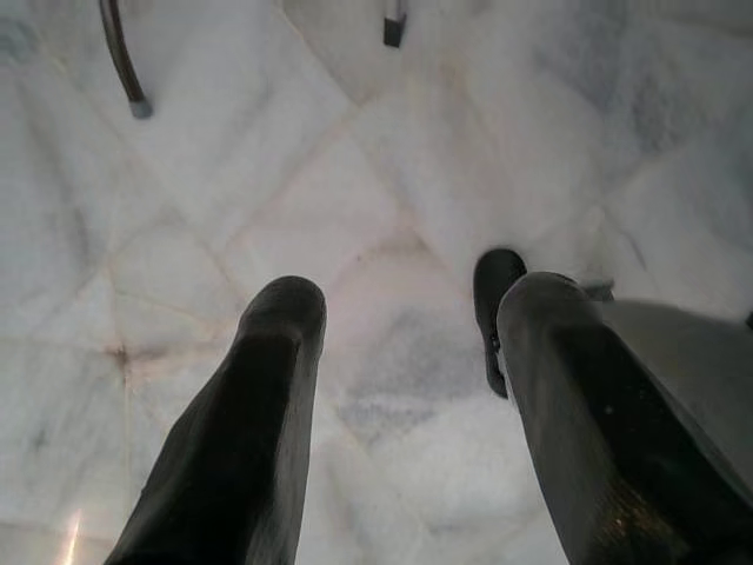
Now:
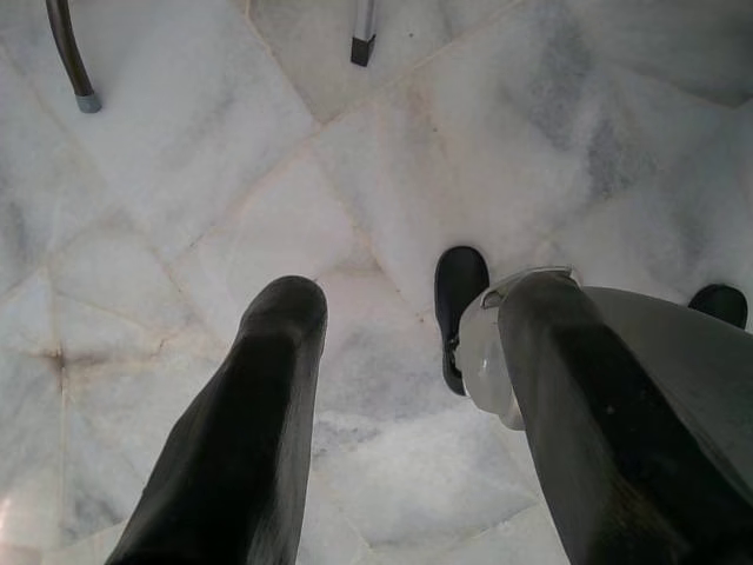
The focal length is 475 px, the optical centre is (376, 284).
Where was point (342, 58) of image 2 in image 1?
[375, 40]
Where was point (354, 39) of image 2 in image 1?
[386, 20]
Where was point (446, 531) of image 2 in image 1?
[509, 515]
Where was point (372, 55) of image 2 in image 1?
[404, 35]
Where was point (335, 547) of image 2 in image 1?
[395, 535]
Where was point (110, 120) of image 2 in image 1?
[160, 123]
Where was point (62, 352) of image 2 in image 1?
[124, 348]
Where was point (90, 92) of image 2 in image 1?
[141, 98]
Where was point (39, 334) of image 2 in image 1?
[103, 332]
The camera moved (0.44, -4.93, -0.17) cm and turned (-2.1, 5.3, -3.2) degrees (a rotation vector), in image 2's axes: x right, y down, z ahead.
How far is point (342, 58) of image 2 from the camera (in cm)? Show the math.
Match in image 1: (375, 40)
Lens distortion: small
Corrected for the turn = (375, 40) rotated by (2.1, -5.3, 3.2) degrees = (345, 16)
Disparity in y = 16 - 58 = -42 px
Pixels from centre = 16 - 284 = -268 px
Depth = (focal length · move down - pixels from centre · move ahead) / disparity = (475 · (-4.93) - (-268) · (-0.17)) / (-42) = (-2341.75 - 45.56) / (-42) = -2387.31 / (-42) = 56.8 cm
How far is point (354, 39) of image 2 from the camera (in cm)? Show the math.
Match in image 1: (386, 20)
Lens distortion: small
Corrected for the turn = (386, 20) rotated by (2.1, -5.3, 3.2) degrees = (357, -4)
Disparity in y = -4 - 39 = -43 px
Pixels from centre = -4 - 284 = -288 px
Depth = (focal length · move down - pixels from centre · move ahead) / disparity = (475 · (-4.93) - (-288) · (-0.17)) / (-43) = (-2341.75 - 48.96) / (-43) = -2390.71 / (-43) = 55.6 cm
